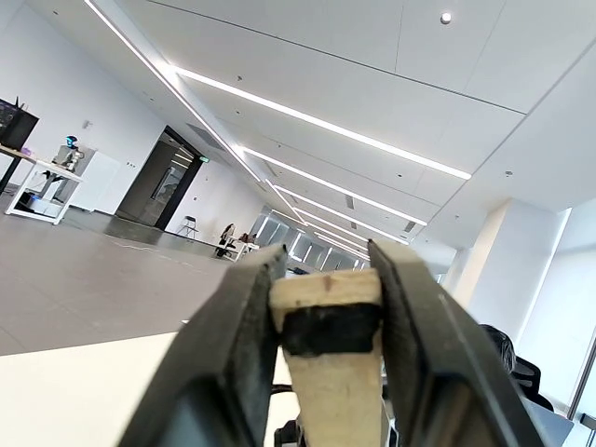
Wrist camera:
Prompt: Please tell me the depth of the spot at pixel x=348, y=366 as seen from the camera.
A. 0.08 metres B. 0.02 metres C. 0.04 metres D. 0.01 metres
Response: A.

Prompt: Camera distance of the spot at pixel x=489, y=47?
A. 2.97 metres B. 1.64 metres
Response: B.

Prompt: Please compare the spot at pixel x=517, y=116 and the spot at pixel x=186, y=417 and say which is nearer to the camera.
A. the spot at pixel x=517, y=116 B. the spot at pixel x=186, y=417
Response: B.

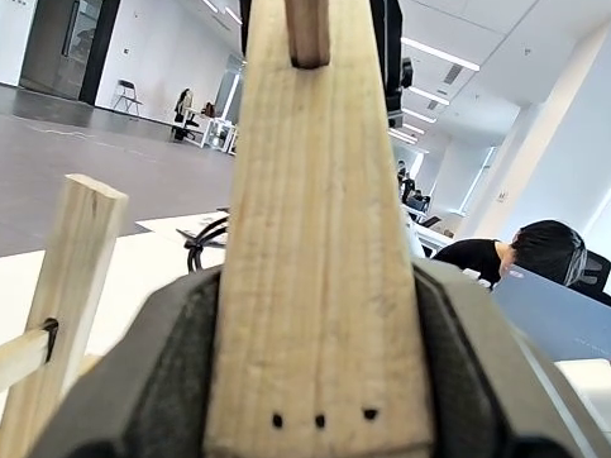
Prompt: Please tell me the depth of the spot at pixel x=17, y=413 as seen from the camera.
A. 0.11 metres B. 0.45 metres C. 0.28 metres D. 0.18 metres
Response: D.

Prompt: Camera distance of the spot at pixel x=60, y=205?
A. 0.17 metres B. 0.06 metres C. 0.10 metres D. 0.04 metres
Response: A.

Prompt: Please compare the spot at pixel x=386, y=410 and the spot at pixel x=240, y=143 and say which is nearer to the camera.
A. the spot at pixel x=240, y=143 B. the spot at pixel x=386, y=410
Response: B.

